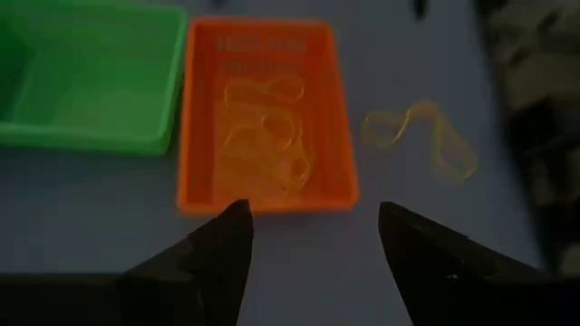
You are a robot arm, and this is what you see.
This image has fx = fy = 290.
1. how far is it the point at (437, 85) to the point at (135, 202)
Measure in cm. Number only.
31.3
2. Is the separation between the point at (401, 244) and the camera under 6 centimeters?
no
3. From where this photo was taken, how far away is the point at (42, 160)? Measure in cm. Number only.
22.9
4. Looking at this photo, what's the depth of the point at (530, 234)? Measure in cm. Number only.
26.3
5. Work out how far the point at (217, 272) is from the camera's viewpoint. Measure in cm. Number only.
6.9
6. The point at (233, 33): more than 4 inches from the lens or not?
yes
